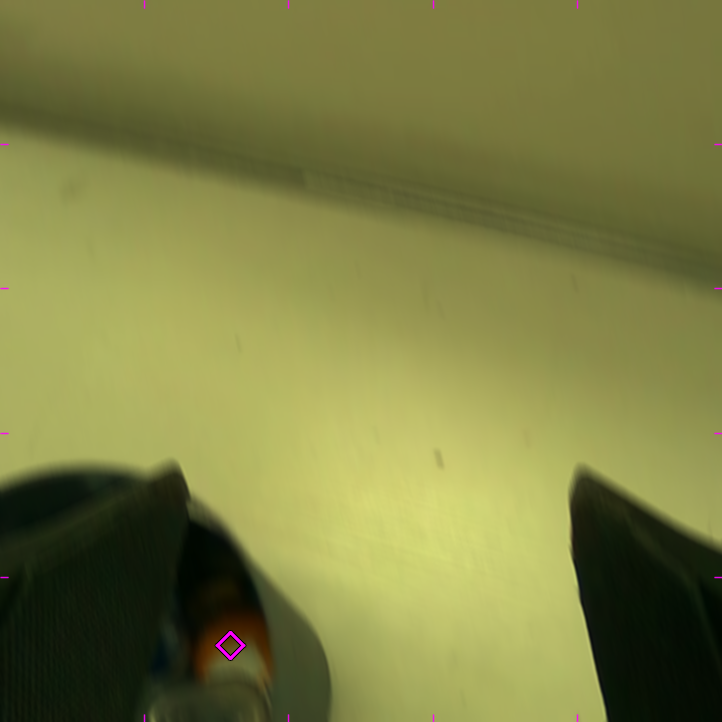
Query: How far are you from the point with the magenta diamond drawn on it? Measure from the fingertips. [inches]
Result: 13.2
